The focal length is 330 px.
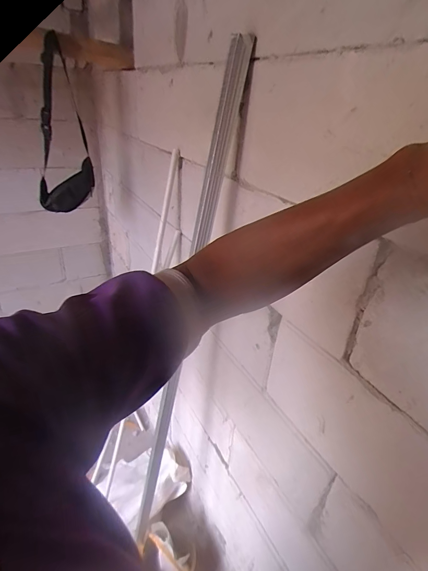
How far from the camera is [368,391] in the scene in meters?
0.465

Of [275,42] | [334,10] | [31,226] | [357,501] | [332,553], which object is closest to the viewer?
[334,10]

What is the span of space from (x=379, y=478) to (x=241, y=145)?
577 millimetres

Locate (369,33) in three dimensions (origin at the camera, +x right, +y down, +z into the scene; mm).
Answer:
(169, -274, 357)

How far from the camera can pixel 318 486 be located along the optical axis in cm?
60.0

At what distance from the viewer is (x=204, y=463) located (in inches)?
43.02

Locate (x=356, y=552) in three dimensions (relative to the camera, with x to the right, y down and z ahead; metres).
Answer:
(0.236, 0.443, 0.545)

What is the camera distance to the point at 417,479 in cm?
42.5

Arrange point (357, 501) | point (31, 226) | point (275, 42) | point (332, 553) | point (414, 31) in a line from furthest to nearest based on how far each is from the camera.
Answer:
point (31, 226) → point (332, 553) → point (357, 501) → point (275, 42) → point (414, 31)

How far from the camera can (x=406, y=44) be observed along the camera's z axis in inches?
13.12

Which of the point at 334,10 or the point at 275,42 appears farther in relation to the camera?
the point at 275,42

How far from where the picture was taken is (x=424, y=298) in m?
0.369

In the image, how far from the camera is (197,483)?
118.0 cm

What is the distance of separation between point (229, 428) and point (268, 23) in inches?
33.81

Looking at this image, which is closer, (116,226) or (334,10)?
(334,10)

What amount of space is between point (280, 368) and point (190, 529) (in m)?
0.987

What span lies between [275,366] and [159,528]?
2.747 ft

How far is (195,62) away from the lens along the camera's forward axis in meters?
0.668

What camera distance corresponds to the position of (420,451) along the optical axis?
0.414 metres

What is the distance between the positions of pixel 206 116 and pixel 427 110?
72.1cm

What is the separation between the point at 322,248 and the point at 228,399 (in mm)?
661

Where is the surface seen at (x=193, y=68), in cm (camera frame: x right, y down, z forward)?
(-4.4, -46.1, 69.8)

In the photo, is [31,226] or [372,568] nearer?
[372,568]
